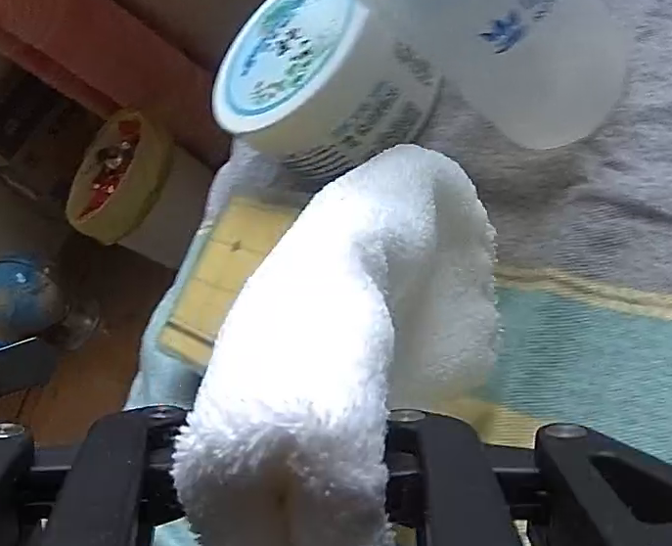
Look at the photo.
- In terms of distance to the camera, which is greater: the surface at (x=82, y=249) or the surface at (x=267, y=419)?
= surface at (x=82, y=249)
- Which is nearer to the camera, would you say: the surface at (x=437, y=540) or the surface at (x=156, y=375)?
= surface at (x=437, y=540)
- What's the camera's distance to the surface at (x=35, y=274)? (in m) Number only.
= 1.52
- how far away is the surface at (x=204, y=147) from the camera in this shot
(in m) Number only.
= 1.45
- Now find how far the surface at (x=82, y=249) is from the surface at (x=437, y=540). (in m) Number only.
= 1.68
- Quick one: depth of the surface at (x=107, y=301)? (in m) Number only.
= 1.64
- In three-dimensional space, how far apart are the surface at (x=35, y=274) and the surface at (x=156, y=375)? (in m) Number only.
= 1.28
